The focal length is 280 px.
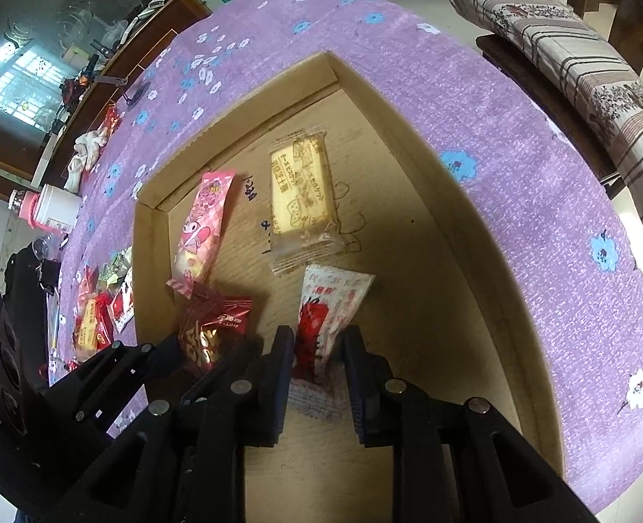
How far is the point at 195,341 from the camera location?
13.6 centimetres

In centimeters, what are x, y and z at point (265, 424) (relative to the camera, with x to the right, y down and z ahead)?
(-1.6, 4.6, 6.7)

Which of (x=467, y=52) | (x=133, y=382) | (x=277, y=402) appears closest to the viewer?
(x=277, y=402)

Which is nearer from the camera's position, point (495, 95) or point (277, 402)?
point (277, 402)

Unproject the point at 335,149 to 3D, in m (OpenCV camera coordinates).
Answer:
(0.009, -0.073, 0.168)

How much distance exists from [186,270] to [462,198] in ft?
0.56

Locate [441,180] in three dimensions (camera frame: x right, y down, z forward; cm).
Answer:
(5.1, -3.4, 10.7)

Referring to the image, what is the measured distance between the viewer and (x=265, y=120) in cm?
18.8

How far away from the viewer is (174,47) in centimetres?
36.0

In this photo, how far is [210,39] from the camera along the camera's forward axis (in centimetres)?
34.2

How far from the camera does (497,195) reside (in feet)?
0.38

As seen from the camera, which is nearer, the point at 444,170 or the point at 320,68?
the point at 444,170

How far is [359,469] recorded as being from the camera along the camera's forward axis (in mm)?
114

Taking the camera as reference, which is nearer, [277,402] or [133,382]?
[277,402]

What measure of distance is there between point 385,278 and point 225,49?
395 mm

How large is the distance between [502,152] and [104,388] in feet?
0.83

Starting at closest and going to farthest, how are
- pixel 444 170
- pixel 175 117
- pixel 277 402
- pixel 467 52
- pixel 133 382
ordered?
pixel 277 402
pixel 444 170
pixel 133 382
pixel 467 52
pixel 175 117

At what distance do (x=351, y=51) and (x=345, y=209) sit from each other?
155 millimetres

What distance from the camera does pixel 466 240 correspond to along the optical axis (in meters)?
0.11

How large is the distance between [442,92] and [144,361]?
24.6 centimetres

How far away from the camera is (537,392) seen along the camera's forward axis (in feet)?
0.24

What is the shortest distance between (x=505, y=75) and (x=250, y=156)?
205 mm

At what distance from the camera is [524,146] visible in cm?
11.2
